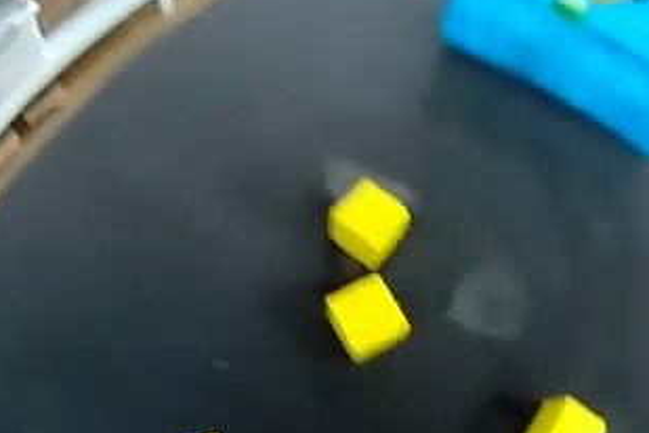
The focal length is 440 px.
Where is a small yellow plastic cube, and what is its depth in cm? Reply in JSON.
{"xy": [370, 324], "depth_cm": 21.7}
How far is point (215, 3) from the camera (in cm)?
33.3
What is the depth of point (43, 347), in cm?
21.3
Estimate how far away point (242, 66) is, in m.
0.30
